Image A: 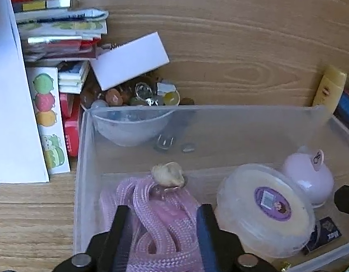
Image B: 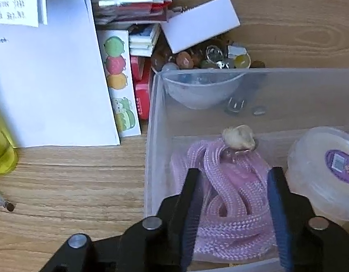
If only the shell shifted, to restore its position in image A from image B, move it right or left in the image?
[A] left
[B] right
A
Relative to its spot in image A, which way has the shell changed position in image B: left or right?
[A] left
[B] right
B
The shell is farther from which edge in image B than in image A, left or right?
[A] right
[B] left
B
